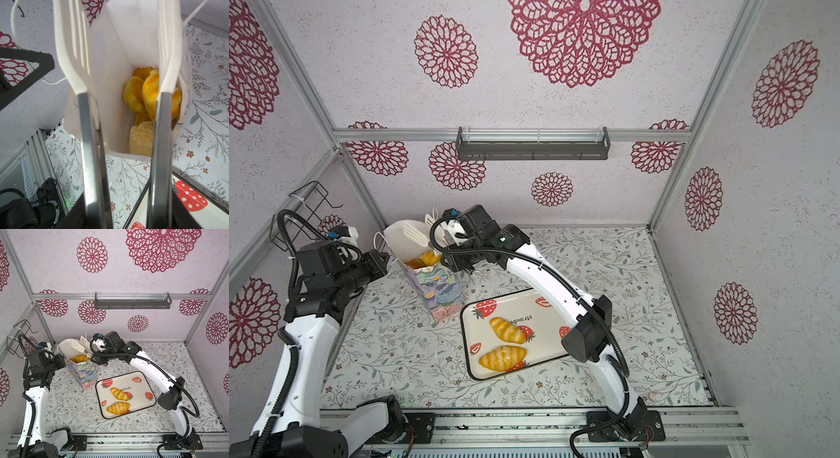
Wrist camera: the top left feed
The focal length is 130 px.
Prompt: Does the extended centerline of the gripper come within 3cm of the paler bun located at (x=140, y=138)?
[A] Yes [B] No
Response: B

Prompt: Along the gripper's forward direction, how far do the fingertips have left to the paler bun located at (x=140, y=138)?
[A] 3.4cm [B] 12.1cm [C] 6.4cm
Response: B

